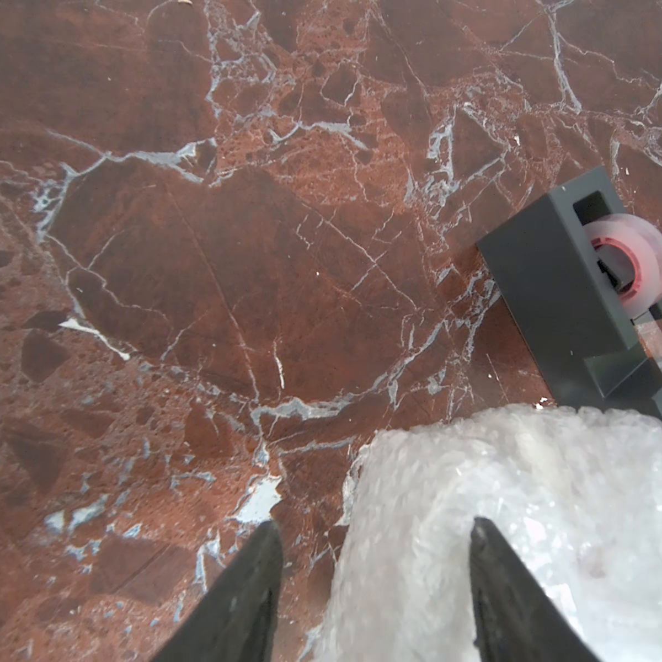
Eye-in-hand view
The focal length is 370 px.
Gripper needs to go left or right to reach the bubble wrap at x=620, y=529? Answer in a sentence.
The bubble wrap lies to the gripper's right.
Range to the bubble wrap? Answer in a sentence.
The camera is separated from the bubble wrap by 99 millimeters.
